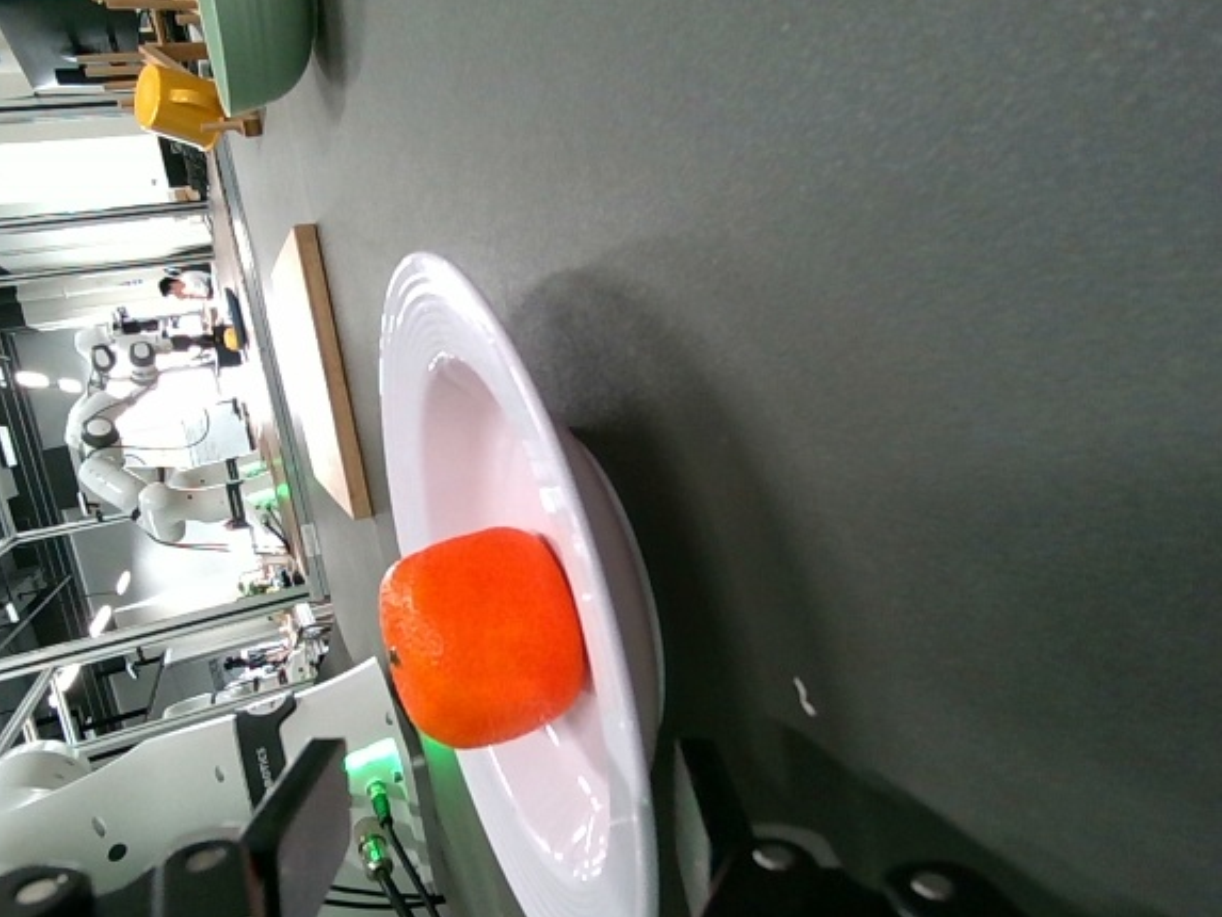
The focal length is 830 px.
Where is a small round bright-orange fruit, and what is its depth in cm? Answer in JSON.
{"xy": [476, 608], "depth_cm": 23.6}
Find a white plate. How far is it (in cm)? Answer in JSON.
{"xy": [480, 459], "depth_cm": 28.6}
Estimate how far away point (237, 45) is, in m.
0.42
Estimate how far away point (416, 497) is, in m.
0.32
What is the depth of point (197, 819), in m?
0.68
